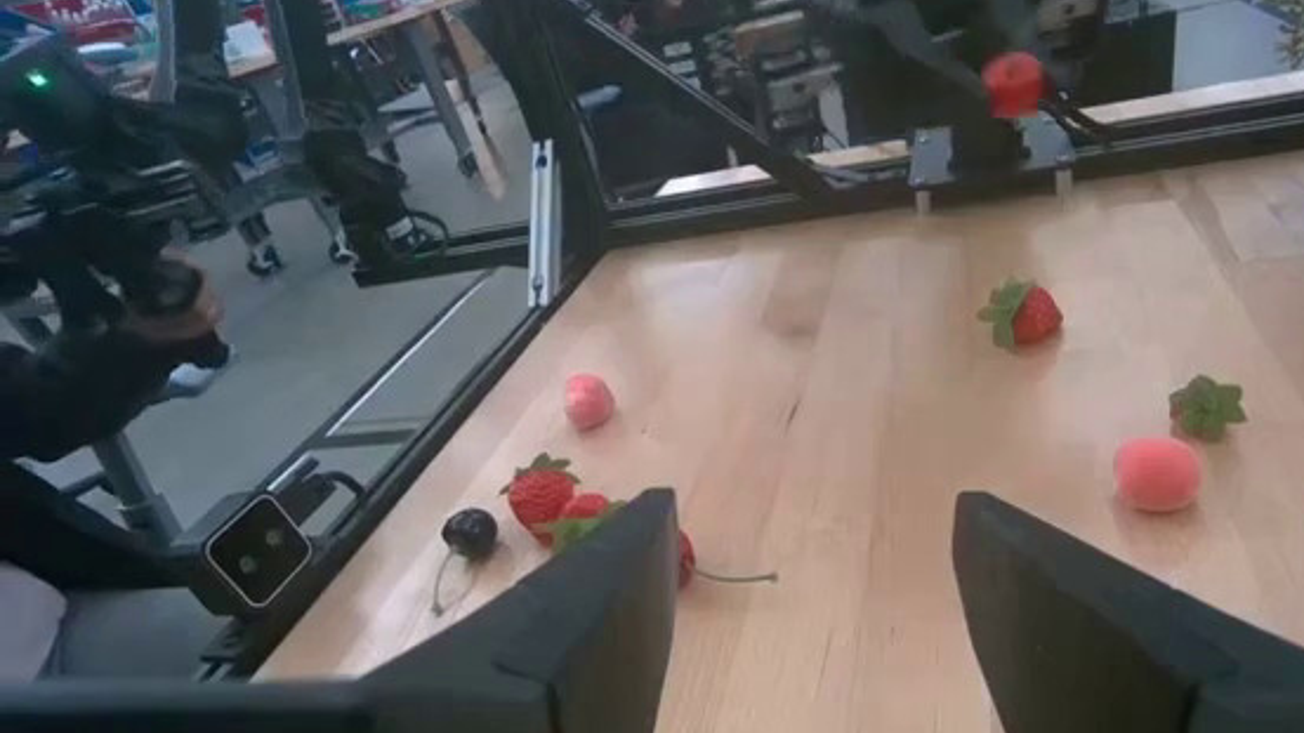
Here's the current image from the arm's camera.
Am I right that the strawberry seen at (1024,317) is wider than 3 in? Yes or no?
No
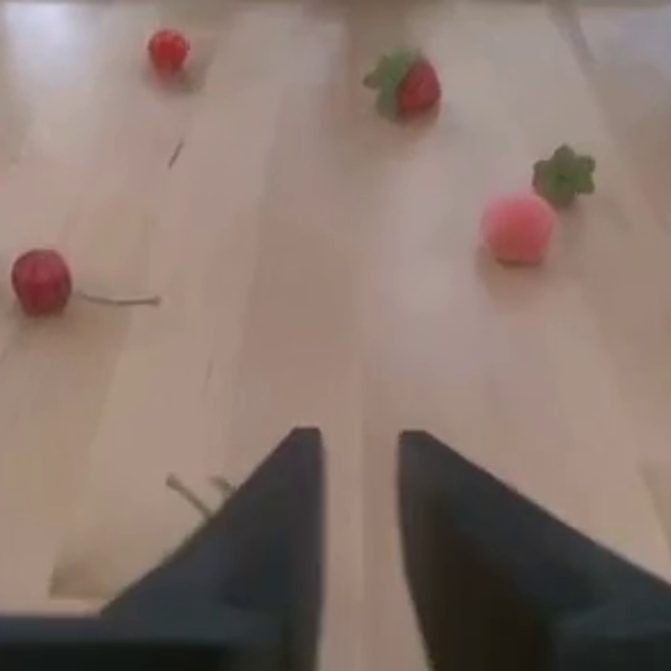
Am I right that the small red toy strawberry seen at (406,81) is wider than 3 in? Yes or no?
No
